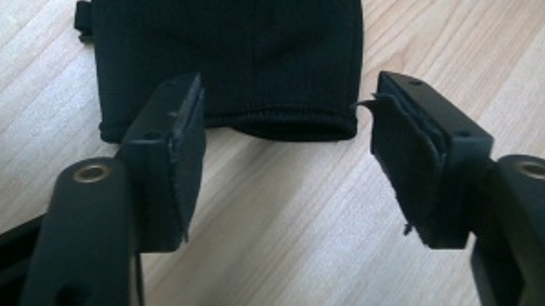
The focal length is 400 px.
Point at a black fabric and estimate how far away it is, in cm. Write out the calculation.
Position in the image: (239, 13)
Edge pixels: (92, 18), (359, 18)
Size in the image = 359 - 92 = 267 px
Actual size ≈ 9.3 cm
Distance = focal length * actual size / size in the image = 400 * 9.3 / 267 = 13.9 cm
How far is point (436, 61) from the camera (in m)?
0.156
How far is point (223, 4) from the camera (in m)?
0.137
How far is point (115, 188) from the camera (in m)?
0.067
